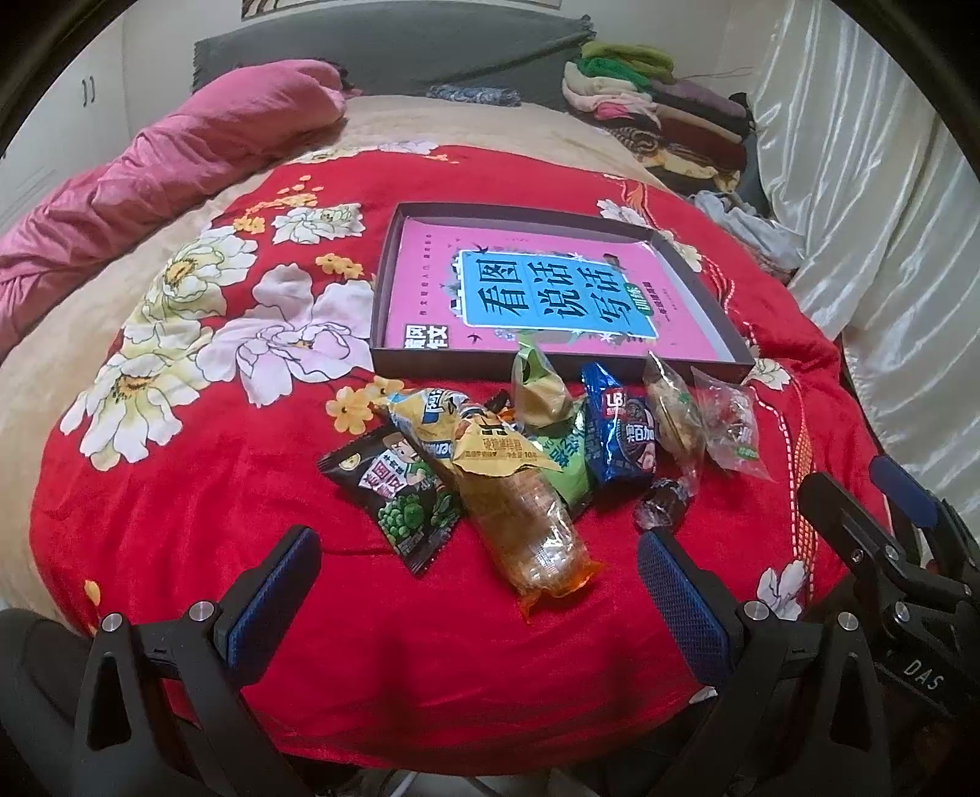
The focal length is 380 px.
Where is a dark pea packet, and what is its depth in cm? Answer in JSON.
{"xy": [383, 471], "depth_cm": 17.7}
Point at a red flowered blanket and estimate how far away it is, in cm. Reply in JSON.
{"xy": [178, 469], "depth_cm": 18.0}
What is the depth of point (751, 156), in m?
1.137
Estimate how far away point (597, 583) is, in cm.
18.0
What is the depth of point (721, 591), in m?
0.070
